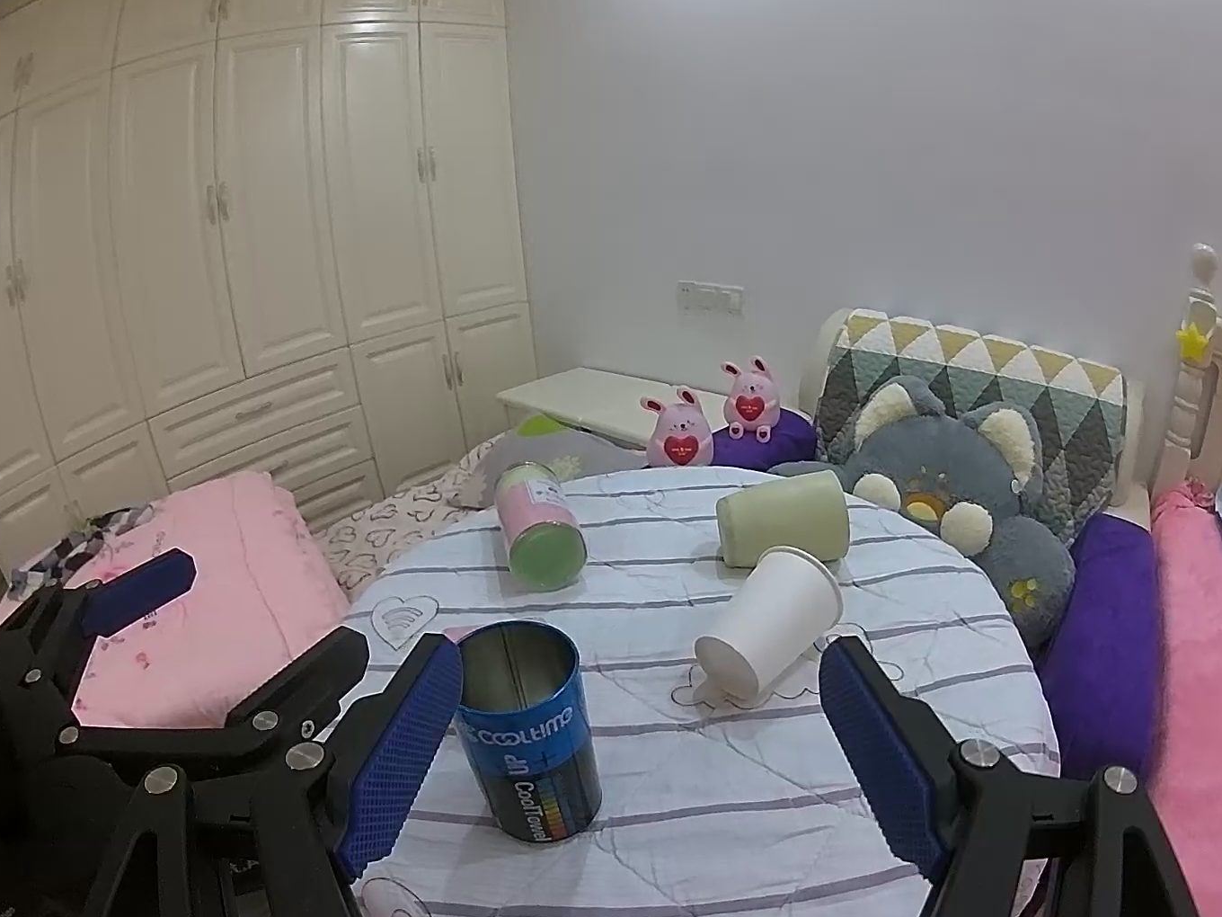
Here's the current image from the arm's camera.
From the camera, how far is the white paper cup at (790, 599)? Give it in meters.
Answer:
0.339 meters
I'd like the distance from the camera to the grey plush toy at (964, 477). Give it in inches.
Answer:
32.7 inches
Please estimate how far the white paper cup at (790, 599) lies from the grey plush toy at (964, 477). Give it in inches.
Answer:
26.8 inches
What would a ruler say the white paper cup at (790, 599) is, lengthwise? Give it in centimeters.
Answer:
10.3 centimeters
